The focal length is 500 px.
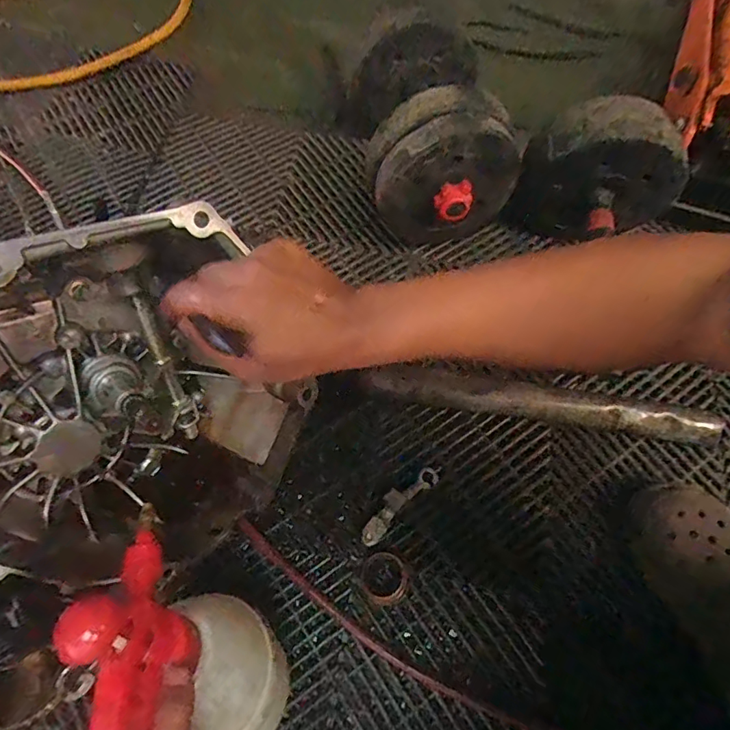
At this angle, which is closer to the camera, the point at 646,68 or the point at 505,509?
the point at 505,509

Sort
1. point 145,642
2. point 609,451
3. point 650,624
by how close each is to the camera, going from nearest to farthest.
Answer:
point 145,642, point 650,624, point 609,451

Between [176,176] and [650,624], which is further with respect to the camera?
[176,176]

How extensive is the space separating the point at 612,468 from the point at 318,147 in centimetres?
59.7

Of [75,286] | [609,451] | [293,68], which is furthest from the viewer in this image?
[293,68]

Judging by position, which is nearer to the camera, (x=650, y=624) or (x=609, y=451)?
(x=650, y=624)

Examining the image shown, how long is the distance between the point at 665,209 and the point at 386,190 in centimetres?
36.4

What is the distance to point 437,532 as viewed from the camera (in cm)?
54.0

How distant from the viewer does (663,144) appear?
20.61 inches

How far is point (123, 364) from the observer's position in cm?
45.8

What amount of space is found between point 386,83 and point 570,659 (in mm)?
698

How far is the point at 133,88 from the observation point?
779mm

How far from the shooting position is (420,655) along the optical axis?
1.627ft

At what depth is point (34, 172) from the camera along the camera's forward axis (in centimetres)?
71.3

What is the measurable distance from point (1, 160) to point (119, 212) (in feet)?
0.645

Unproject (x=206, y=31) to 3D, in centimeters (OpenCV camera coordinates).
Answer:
(-26.2, -55.0, 81.8)

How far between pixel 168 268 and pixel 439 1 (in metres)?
0.885

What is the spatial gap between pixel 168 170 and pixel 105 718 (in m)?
0.682

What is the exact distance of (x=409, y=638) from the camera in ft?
1.650

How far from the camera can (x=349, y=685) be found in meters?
0.489

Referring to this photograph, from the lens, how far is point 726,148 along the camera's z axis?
23.94 inches

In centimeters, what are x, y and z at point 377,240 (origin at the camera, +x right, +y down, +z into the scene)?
(1.8, -17.3, 69.1)

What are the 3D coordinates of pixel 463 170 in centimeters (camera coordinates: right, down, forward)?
(11.3, -22.2, 56.6)
